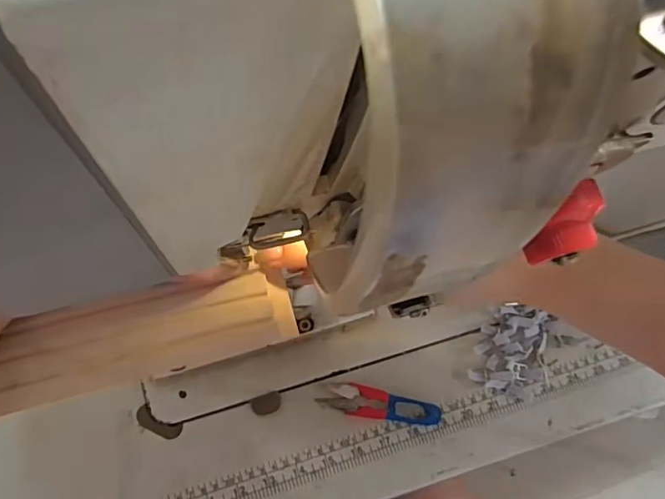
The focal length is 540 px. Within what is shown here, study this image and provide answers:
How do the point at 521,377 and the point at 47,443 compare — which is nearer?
the point at 47,443

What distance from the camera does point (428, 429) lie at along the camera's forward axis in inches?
17.94

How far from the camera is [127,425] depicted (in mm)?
434

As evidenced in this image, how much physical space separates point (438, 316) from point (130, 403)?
0.278 meters

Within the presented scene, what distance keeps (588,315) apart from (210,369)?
29.4 cm

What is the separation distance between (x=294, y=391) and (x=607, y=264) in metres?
0.270

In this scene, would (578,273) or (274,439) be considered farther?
(274,439)

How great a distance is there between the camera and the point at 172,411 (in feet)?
1.452

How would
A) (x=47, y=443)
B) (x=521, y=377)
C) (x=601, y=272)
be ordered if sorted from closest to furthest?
(x=601, y=272)
(x=47, y=443)
(x=521, y=377)

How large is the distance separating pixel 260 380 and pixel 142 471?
0.122 meters

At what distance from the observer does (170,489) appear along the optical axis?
421 millimetres

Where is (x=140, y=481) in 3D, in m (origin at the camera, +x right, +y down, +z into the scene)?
(-0.159, 0.193, 0.421)

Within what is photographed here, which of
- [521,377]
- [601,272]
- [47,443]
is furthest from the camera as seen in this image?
[521,377]

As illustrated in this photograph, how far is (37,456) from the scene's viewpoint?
1.385ft

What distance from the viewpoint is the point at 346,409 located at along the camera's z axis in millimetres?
452

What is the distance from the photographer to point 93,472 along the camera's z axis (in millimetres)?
420

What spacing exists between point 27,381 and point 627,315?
320 millimetres

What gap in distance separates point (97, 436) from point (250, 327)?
0.768 ft

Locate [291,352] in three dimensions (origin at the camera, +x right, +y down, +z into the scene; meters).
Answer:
(-0.037, 0.092, 0.464)

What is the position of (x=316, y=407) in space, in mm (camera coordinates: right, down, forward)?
(-15, 138, 455)

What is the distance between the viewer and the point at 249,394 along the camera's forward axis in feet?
1.477

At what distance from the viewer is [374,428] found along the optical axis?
1.483ft
